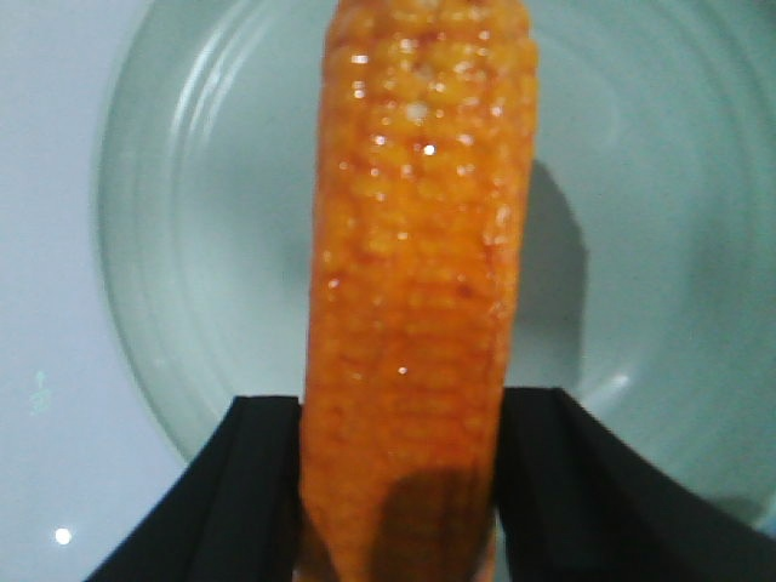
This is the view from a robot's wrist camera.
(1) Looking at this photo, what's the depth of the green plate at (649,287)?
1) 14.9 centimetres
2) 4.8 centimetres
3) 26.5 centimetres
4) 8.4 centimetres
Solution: 1
